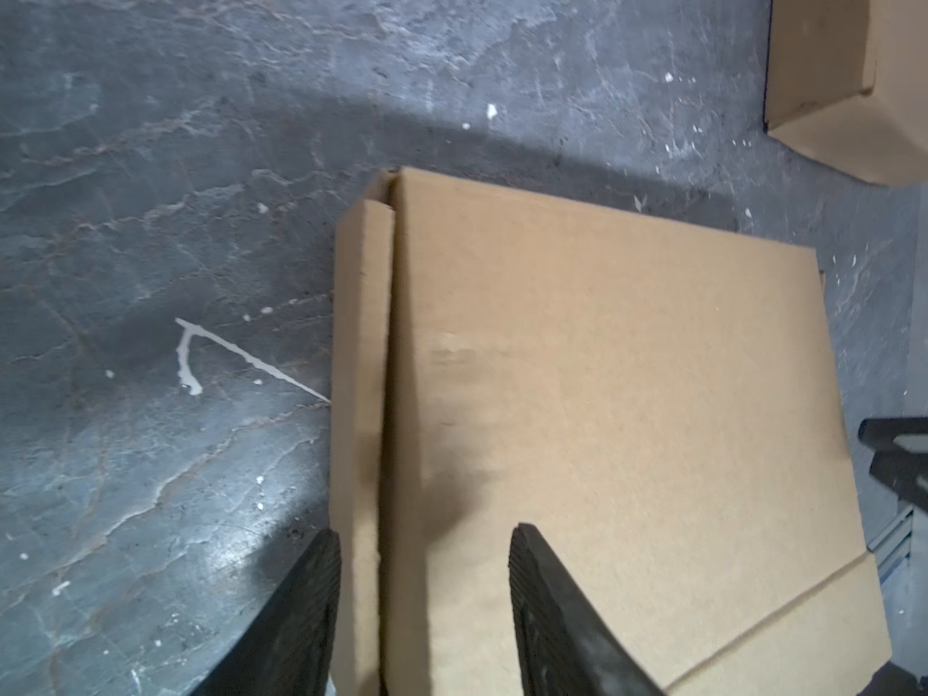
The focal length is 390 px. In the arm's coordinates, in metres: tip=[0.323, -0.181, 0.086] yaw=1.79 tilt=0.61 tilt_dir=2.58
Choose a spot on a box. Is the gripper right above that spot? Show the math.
Box: at (595, 366)
Where the gripper would land: (389, 514)
Error right in the picture ≈ 0.074 m
Error up in the picture ≈ 0.037 m
Picture right, in the arm's axes = (cos(yaw), sin(yaw)) = (cos(1.79), sin(1.79)) = (-0.217, 0.976)
Picture up, in the arm's axes = (-sin(yaw), cos(yaw)) = (-0.976, -0.217)
Move = error right · picture right + error up · picture up = 0.074 · (-0.217, 0.976) + 0.037 · (-0.976, -0.217) = (-0.052, 0.064) m
Goal = tip + move = (0.323, -0.181) + (-0.052, 0.064) = (0.271, -0.117) m
Length of the move = √((-0.052)² + 0.064²) = 0.082 m
Lined up (within 0.02 m)? 0.082 ≥ 0.02, so no
